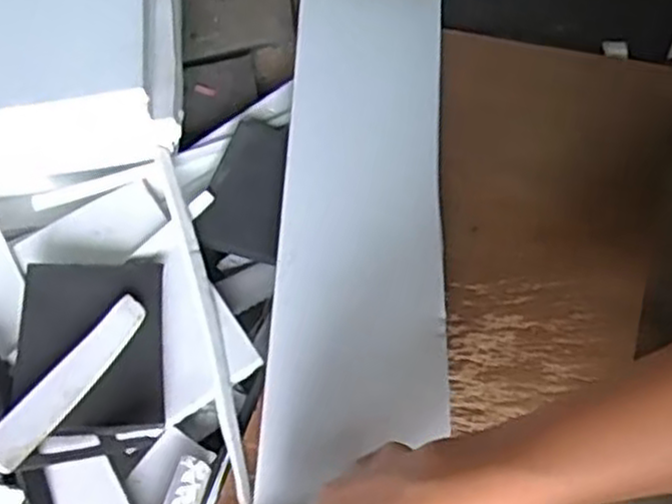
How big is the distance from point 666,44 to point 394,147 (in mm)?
355

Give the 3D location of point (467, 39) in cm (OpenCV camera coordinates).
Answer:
(11.2, -18.1, 64.5)

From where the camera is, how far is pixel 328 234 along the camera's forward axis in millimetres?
555

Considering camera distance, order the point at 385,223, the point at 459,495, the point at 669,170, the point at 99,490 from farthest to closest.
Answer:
the point at 669,170, the point at 385,223, the point at 99,490, the point at 459,495

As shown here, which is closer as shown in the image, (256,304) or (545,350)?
(545,350)

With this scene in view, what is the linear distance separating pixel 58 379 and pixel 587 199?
1.276ft

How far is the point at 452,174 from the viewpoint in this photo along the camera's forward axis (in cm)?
58.6

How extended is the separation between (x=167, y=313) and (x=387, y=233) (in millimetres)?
163

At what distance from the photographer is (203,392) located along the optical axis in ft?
1.686

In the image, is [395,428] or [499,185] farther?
[499,185]

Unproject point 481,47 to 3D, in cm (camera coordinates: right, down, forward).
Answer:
(12.2, -17.2, 64.0)

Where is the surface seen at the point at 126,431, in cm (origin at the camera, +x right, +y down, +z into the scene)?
(-13.4, 11.4, 49.9)

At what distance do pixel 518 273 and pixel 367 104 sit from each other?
0.193 meters

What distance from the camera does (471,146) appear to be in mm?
591

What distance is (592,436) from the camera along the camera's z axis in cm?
28.3

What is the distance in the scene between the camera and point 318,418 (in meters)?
0.492

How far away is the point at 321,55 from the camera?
2.153ft

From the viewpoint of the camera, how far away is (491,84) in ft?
2.009

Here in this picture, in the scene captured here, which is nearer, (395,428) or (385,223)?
(395,428)

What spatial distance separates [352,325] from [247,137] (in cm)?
19.8

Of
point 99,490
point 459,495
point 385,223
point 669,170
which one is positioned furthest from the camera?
point 669,170

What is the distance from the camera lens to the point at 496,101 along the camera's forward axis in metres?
0.604

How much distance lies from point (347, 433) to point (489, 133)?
258mm
